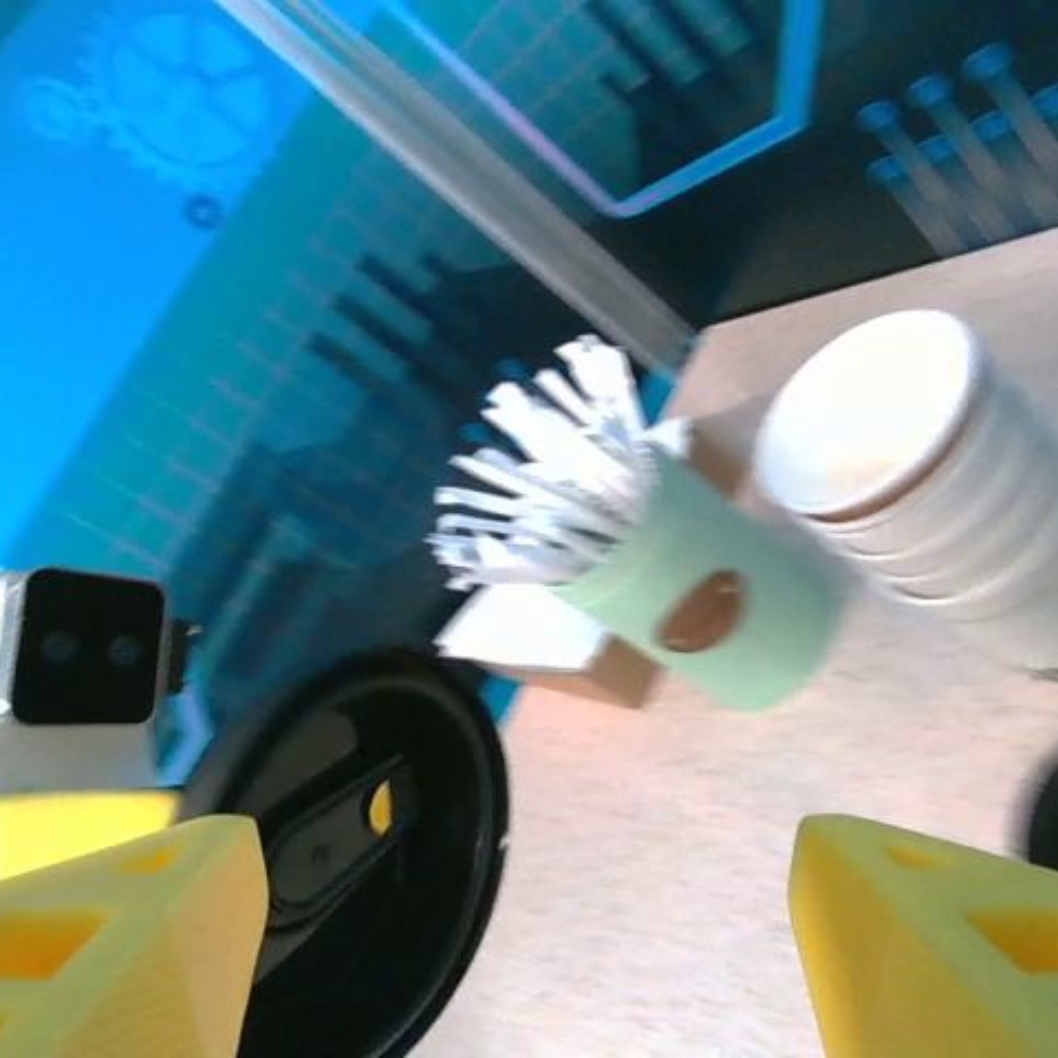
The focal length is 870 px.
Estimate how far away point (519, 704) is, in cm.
74.8
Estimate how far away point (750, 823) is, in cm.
48.6
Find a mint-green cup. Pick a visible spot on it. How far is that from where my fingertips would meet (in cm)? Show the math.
Where the fingertips would meet: pixel (525, 858), depth ≈ 9.3 cm
Mint-green cup: pixel (752, 649), depth ≈ 49.1 cm
Forward = object depth − fingertip depth = 49.1 − 9.3 = 39.8 cm
Right of the fingertips ≈ 13.5 cm
Down from the fingertips ≈ 2.9 cm
Total distance = √(forward² + right² + down²) = √(39.8² + 13.5² + 2.9²) = 42.1 cm
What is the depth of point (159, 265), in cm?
68.7
